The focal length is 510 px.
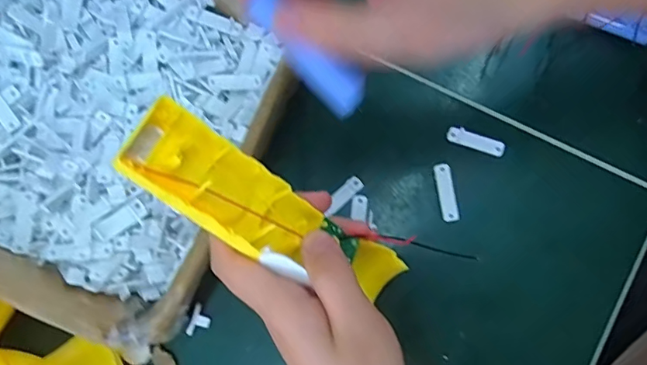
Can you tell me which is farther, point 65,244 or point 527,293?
point 527,293

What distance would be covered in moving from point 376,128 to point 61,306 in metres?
0.220

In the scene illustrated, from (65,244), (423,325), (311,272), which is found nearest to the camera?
(311,272)

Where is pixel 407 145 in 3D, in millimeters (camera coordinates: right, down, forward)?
(58, -25, 354)

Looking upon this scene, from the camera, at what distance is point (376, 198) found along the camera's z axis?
34.5 centimetres

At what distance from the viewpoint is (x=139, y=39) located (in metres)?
0.336

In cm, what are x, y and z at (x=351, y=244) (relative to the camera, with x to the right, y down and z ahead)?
(1.5, 3.3, 27.2)

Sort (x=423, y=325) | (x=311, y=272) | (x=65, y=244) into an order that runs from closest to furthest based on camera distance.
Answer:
(x=311, y=272)
(x=65, y=244)
(x=423, y=325)

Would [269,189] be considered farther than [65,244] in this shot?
No

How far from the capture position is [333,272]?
23.5 centimetres

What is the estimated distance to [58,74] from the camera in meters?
0.318

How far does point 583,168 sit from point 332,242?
0.195m

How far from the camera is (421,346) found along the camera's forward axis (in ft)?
1.045

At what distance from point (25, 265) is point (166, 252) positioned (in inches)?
3.16

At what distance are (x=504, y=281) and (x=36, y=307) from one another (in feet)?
0.894

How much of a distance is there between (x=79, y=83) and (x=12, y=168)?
0.221 ft

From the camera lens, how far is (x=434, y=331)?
0.321 meters

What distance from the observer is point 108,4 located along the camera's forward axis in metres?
0.344

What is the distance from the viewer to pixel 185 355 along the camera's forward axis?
0.331 meters

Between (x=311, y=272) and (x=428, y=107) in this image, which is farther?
(x=428, y=107)

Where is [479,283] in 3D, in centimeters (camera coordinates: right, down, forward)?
(10.0, 6.5, 33.0)

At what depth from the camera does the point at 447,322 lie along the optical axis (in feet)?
1.056

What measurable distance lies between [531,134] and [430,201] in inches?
3.20
